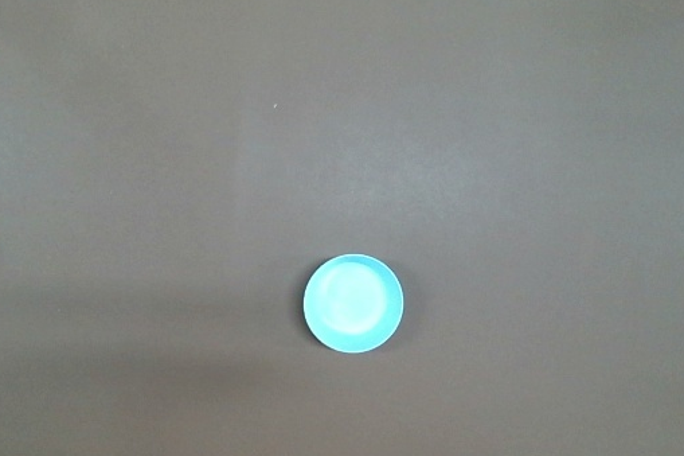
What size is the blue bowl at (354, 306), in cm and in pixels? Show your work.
Real size ≈ 12.4 cm
Edge pixels: (303, 304), (403, 304)
Apparent size = 403 − 303 = 100 px
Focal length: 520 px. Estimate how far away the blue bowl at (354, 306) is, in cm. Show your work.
Depth = focal length × real size ÷ apparent size = 520 × 12.4 ÷ 100 = 64.5 cm
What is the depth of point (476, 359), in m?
0.68
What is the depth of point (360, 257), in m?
0.64
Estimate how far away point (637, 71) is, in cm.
63.6
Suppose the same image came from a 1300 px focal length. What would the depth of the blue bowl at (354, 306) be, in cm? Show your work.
Depth = focal length × real size ÷ apparent size = 1300 × 12.4 ÷ 100 = 161.2 cm
